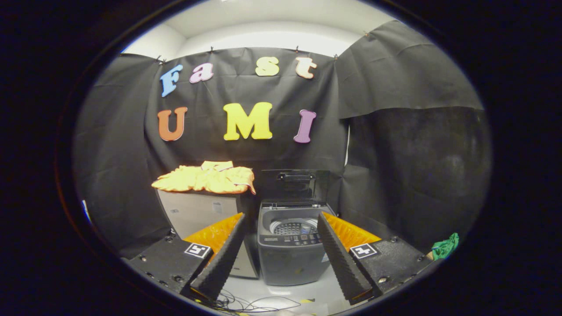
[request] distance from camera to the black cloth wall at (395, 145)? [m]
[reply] around 0.613m
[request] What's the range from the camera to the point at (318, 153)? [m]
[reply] around 1.073m
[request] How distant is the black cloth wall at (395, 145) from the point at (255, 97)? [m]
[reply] around 0.990m
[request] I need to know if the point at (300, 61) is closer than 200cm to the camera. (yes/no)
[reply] yes
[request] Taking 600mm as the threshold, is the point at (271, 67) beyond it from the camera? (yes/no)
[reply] yes
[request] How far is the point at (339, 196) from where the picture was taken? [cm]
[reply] around 104.8cm
